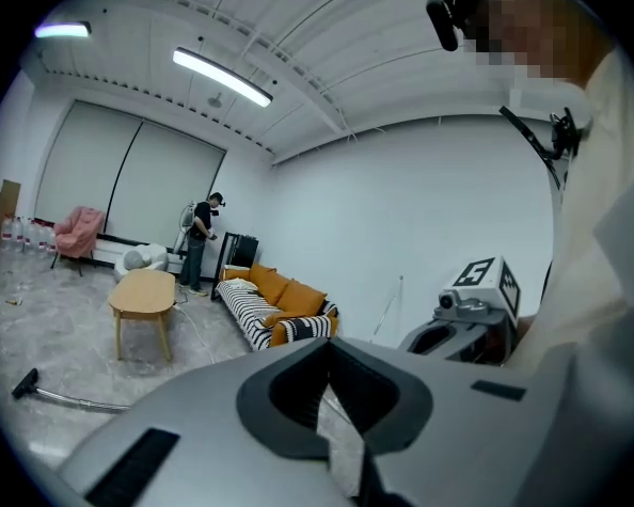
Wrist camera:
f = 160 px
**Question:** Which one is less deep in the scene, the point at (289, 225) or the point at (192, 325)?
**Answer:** The point at (192, 325)

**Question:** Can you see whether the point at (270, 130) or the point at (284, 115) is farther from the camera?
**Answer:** The point at (270, 130)

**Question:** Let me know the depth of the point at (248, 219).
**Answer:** Around 10.2 ft

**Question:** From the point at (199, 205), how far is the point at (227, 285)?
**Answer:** Around 4.1 ft

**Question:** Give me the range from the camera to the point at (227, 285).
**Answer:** Around 6.4 ft

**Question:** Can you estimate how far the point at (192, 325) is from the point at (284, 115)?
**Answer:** Around 9.7 ft

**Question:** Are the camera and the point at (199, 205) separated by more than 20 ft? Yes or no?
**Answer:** No

